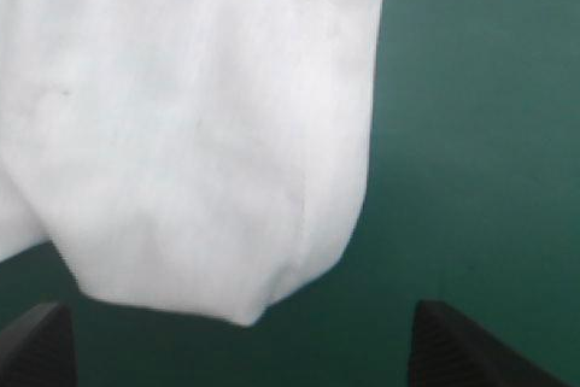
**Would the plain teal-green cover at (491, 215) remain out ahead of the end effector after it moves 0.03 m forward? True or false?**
true

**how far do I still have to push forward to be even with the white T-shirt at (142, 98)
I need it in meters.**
0.067

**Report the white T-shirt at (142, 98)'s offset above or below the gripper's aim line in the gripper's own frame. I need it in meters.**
up by 0.037

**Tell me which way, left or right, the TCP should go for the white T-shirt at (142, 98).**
left

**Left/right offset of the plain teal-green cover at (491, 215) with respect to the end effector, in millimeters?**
right by 76

